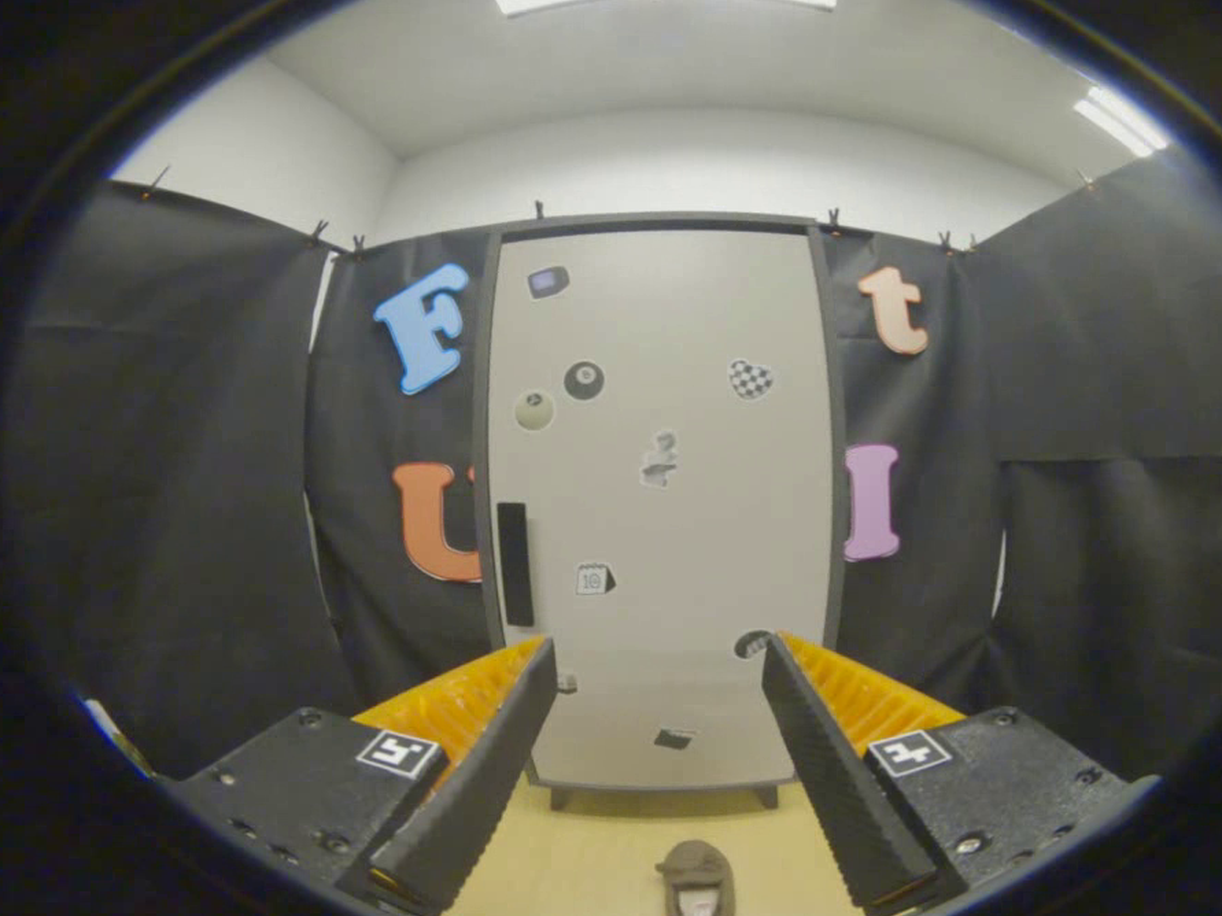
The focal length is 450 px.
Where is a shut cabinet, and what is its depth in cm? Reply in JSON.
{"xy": [660, 519], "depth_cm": 45.1}
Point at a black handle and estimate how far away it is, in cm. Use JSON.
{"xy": [513, 564], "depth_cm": 44.2}
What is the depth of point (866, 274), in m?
0.97
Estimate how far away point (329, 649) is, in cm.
87.0
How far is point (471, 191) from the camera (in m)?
1.20
